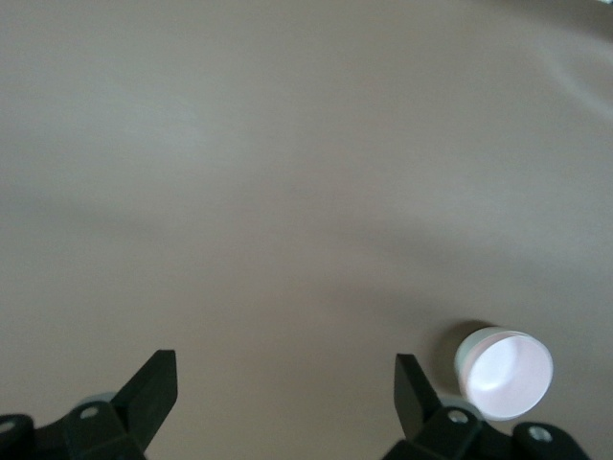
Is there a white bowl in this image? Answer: Yes.
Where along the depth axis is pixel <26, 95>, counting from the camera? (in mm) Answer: 477
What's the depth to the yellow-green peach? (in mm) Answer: Not in this picture.
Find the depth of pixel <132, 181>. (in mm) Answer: 496
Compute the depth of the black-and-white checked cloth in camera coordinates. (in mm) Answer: Not found.
